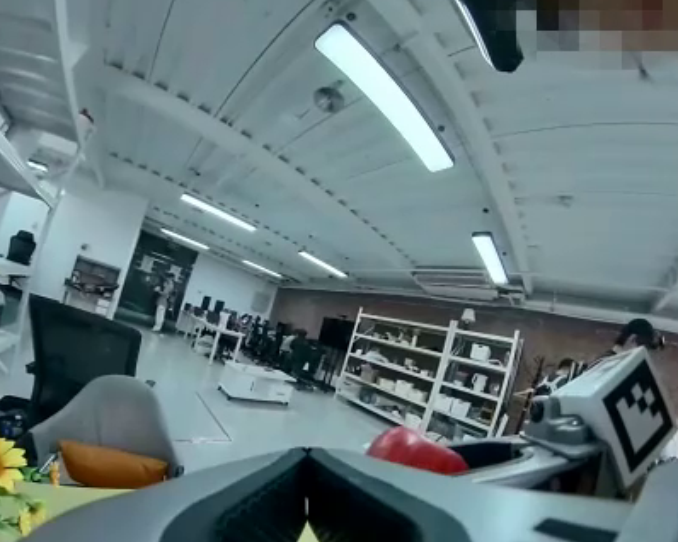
From the viewpoint of this photo, pixel (157, 331) is 4.19 metres away.
Pixel (159, 249) lies at roughly 4.37 metres from the camera.
The distance from the camera to pixel (425, 234) comes out to 3.76 metres.
